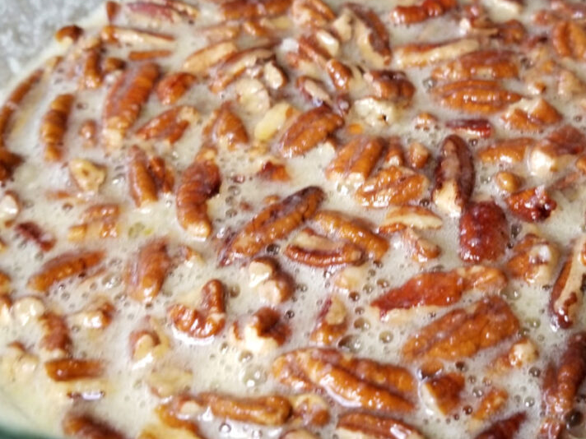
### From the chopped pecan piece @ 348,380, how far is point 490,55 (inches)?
Around 3.7 in.

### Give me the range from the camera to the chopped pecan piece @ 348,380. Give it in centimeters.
About 24.5 cm from the camera.

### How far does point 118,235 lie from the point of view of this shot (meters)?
Roughly 0.273 m from the viewpoint.

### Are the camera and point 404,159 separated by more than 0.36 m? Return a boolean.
False

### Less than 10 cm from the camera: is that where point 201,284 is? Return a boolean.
False

